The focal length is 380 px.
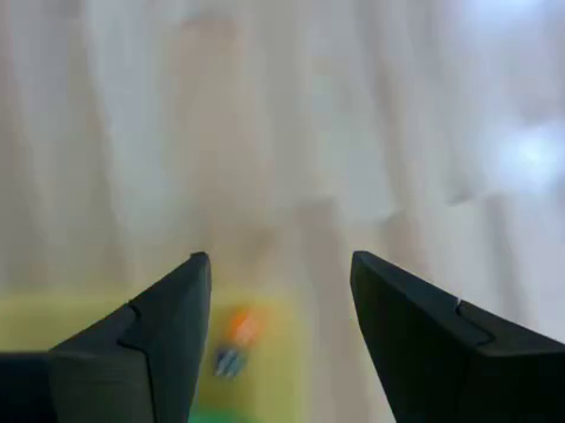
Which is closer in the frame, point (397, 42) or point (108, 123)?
point (108, 123)

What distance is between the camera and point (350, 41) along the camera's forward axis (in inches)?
10.17

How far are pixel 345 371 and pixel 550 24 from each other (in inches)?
11.65

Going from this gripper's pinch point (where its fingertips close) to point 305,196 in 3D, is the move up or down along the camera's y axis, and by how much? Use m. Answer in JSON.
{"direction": "up", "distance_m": 0.027}

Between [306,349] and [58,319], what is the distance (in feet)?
0.488

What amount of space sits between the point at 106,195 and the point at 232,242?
79 mm

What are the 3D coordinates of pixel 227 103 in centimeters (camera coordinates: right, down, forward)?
(-3.4, -6.7, 23.6)

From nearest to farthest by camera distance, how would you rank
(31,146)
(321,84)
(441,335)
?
(441,335) → (31,146) → (321,84)

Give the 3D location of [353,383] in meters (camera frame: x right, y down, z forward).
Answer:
(0.046, 0.111, 0.252)

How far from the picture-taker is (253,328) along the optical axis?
0.775 ft

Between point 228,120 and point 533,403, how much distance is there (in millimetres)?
213

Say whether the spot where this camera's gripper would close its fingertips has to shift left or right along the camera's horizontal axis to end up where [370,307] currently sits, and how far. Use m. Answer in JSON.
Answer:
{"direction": "right", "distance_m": 0.019}

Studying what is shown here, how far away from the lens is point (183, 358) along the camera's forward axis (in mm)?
77

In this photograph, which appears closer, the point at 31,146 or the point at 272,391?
the point at 31,146

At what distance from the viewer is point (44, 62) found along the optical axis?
0.210 metres

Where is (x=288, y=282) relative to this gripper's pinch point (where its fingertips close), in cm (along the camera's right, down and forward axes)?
(0.1, 2.7, 13.3)

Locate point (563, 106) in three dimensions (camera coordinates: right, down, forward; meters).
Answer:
(0.209, -0.079, 0.301)

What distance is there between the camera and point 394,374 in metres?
0.085

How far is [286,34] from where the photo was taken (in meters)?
0.247

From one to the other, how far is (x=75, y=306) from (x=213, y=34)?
0.599ft

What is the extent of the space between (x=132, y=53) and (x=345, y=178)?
0.501ft

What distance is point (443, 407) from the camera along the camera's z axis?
0.068 meters

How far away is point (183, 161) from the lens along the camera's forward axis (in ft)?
0.749

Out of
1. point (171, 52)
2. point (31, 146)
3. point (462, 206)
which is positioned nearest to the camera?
point (31, 146)

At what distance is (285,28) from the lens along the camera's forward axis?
0.811 ft

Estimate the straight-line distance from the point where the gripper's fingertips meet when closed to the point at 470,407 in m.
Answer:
0.057
